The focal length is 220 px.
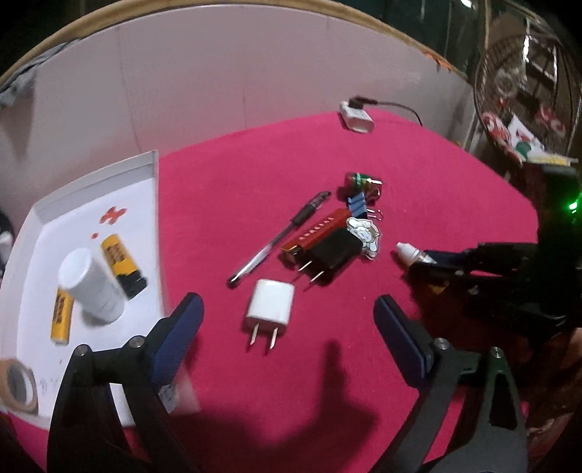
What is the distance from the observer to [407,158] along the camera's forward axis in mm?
332

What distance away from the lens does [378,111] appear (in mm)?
517

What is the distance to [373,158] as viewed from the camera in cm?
31.5

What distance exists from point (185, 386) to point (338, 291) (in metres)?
0.132

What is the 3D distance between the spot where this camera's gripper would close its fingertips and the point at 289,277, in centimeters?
4.5

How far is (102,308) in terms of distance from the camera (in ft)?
0.382

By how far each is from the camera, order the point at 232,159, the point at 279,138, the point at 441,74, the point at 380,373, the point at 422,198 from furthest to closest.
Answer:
the point at 441,74, the point at 279,138, the point at 232,159, the point at 422,198, the point at 380,373

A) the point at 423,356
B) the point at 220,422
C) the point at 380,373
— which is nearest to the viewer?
the point at 423,356

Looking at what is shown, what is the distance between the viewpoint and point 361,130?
0.385 m

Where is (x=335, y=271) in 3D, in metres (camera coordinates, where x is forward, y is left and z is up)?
(0.162, -0.035, -0.025)

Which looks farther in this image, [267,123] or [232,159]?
[267,123]

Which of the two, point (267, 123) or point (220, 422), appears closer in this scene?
point (220, 422)

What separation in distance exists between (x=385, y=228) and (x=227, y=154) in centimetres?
23.8

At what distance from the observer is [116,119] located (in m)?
0.221

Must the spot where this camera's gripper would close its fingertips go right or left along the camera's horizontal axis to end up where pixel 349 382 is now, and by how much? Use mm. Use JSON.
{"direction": "right", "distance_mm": 41}

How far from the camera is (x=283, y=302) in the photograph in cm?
13.7

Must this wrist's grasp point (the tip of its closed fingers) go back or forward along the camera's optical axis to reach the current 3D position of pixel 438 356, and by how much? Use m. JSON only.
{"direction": "back", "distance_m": 0.071}

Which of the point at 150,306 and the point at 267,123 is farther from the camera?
the point at 267,123

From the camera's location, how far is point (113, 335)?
12.6cm

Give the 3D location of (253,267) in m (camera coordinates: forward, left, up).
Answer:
(0.177, 0.027, -0.024)

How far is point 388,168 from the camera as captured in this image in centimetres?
29.9

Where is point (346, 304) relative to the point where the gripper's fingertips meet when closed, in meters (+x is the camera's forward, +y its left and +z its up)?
(0.030, -0.044, -0.016)

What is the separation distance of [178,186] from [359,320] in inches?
9.82

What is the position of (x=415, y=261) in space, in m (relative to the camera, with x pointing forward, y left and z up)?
(0.168, -0.109, -0.020)

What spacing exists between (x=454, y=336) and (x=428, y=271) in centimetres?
6.5

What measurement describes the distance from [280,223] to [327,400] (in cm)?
15.8

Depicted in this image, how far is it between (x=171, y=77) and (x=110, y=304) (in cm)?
31.1
